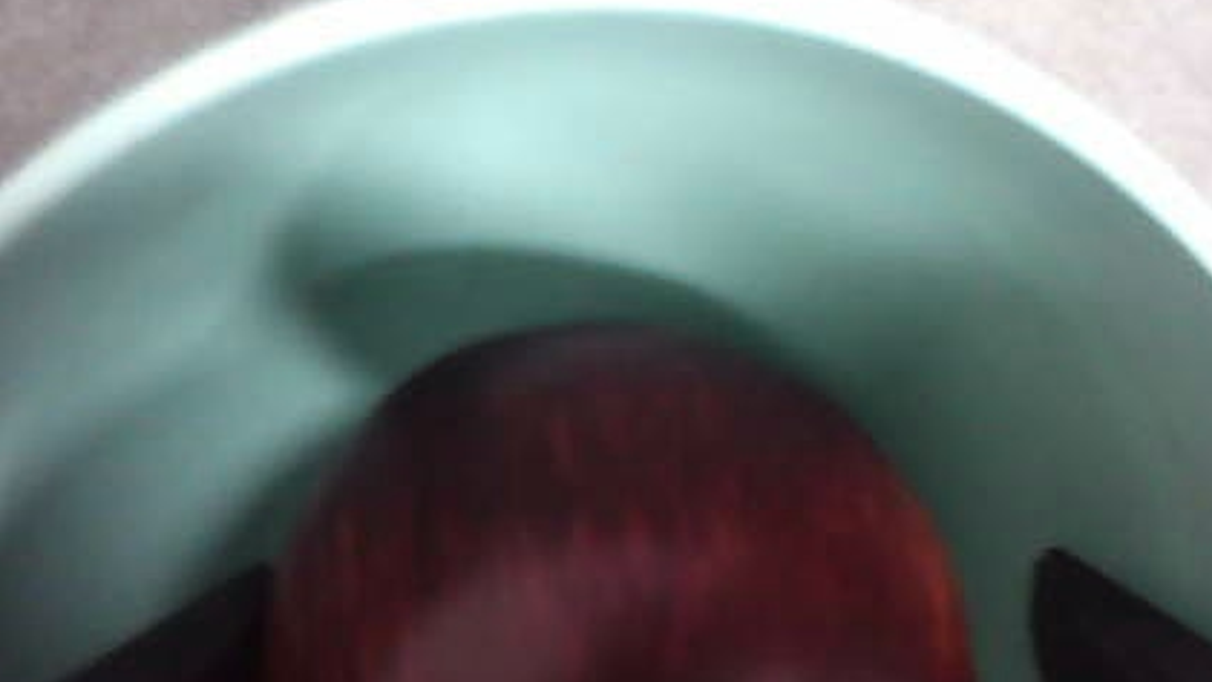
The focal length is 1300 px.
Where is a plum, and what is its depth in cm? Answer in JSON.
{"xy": [629, 657], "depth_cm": 8.7}
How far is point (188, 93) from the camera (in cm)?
9.0
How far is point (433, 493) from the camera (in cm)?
9.6
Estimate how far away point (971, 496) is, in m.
0.135
